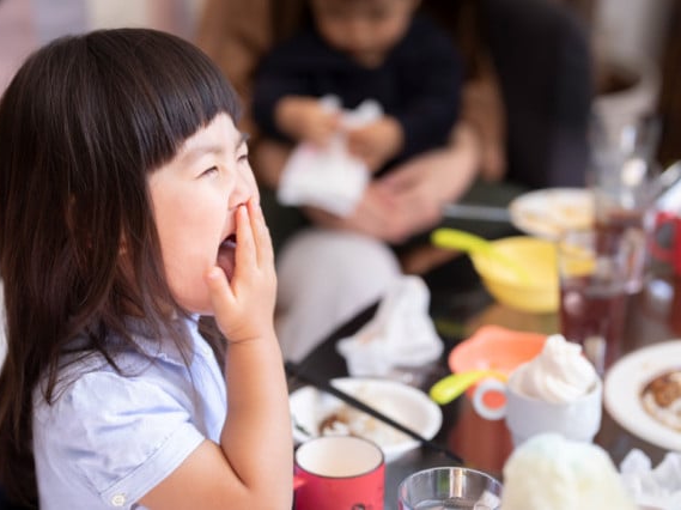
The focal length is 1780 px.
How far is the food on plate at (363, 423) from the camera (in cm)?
166.9
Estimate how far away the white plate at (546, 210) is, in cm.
221.4
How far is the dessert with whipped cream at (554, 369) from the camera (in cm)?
155.1
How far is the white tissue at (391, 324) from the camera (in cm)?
181.5
